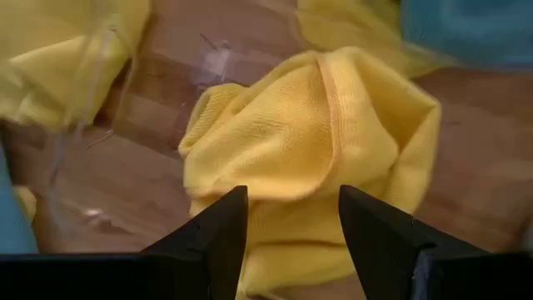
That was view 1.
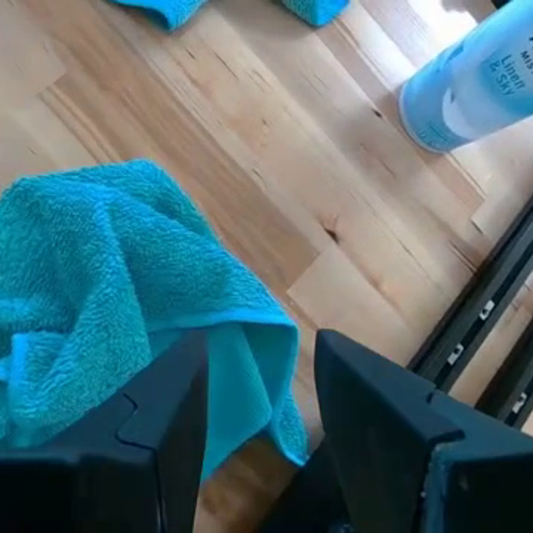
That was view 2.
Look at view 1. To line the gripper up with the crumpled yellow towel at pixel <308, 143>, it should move 1.0 cm to the right and 0.7 cm up.
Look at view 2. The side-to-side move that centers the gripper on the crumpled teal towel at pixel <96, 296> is 6.5 cm to the left.
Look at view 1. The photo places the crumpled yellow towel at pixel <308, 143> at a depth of 15.1 cm.
